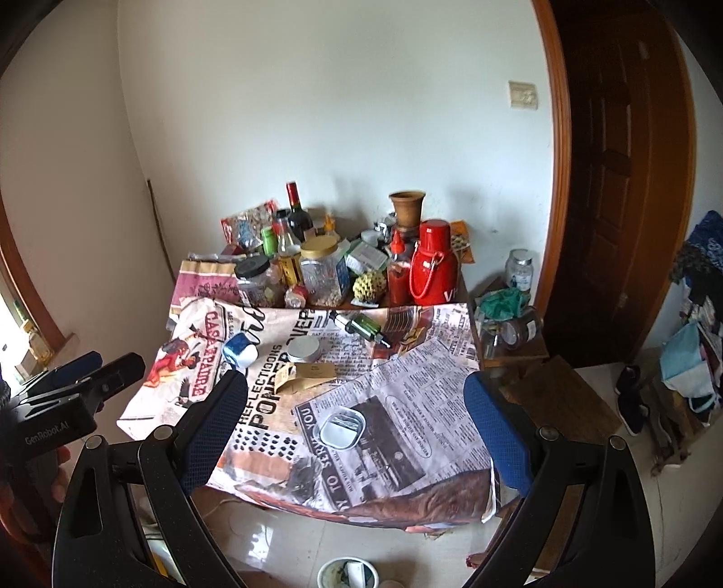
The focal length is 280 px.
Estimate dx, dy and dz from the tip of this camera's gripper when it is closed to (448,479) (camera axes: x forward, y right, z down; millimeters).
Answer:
(178, 128, 210)

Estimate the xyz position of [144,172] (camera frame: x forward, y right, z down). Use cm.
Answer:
(85.6, -90.3, -54.8)

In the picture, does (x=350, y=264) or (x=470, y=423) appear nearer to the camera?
(x=470, y=423)

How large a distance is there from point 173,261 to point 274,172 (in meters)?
0.68

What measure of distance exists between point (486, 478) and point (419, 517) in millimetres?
106

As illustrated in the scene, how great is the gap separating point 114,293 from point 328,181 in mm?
915

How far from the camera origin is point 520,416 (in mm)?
79

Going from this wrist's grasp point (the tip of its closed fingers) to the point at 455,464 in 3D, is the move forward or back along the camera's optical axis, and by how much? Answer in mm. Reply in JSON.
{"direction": "forward", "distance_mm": 195}

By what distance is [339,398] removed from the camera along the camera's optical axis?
461 millimetres

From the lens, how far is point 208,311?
649mm

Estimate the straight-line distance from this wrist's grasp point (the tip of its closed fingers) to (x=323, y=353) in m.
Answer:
0.44

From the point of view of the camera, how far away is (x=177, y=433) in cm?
7.0

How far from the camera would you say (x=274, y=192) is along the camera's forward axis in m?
0.86

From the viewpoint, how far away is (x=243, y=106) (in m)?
0.69

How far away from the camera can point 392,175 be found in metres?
0.77

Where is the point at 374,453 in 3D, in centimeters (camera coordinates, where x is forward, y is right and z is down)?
(36.5, 3.0, 22.7)

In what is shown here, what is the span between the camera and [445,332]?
0.55 metres

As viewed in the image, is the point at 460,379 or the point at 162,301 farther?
the point at 162,301

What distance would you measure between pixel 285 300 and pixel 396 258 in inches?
11.48

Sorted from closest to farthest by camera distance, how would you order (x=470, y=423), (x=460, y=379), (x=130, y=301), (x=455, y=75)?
(x=470, y=423), (x=460, y=379), (x=455, y=75), (x=130, y=301)

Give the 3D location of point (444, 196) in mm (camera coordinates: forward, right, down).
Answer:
(778, 278, -314)

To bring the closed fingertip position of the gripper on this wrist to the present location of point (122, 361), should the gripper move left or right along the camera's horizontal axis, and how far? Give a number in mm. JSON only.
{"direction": "left", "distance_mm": 138}

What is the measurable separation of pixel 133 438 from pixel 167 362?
0.747 feet

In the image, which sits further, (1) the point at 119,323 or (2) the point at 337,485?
(1) the point at 119,323

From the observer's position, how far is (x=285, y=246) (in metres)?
0.73

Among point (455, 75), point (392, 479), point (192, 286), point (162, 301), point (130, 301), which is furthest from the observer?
point (162, 301)

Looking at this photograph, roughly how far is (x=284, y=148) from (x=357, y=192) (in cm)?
27.4
